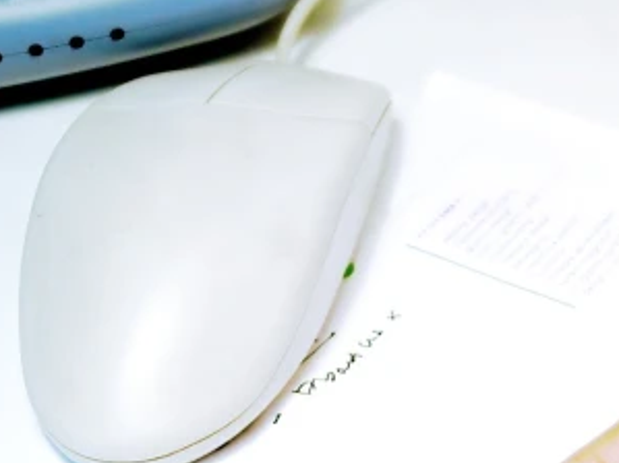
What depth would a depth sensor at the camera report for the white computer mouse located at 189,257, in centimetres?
It's about 34.7 centimetres away.
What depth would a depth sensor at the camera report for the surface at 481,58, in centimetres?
It's about 43.1 centimetres away.
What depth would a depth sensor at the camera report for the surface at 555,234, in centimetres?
It's about 38.4 centimetres away.
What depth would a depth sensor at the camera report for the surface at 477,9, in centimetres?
It's about 44.4 centimetres away.
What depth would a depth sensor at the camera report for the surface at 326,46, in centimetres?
It's about 43.8 centimetres away.
